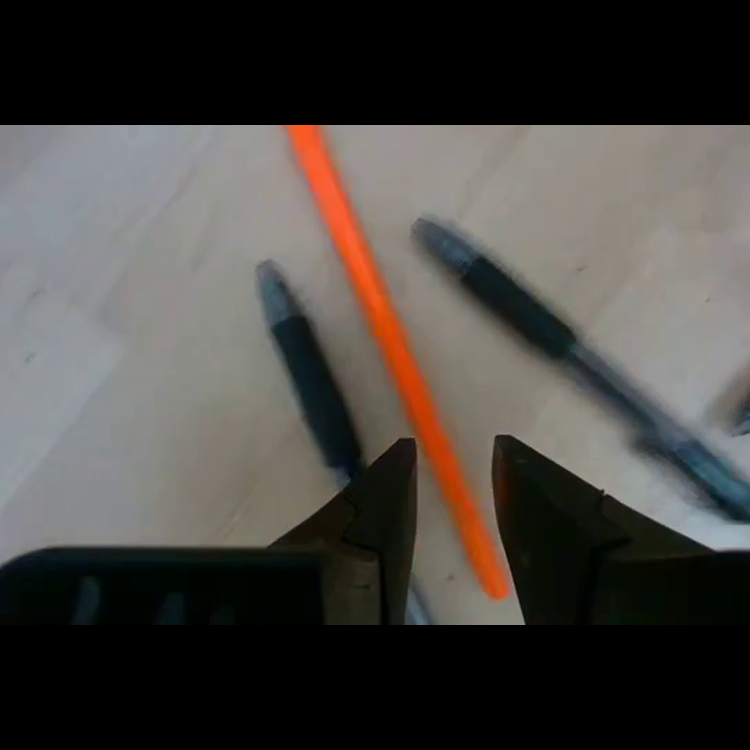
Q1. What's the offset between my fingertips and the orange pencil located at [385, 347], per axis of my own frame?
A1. Left by 1.5 cm, up by 2.1 cm and forward by 2.2 cm

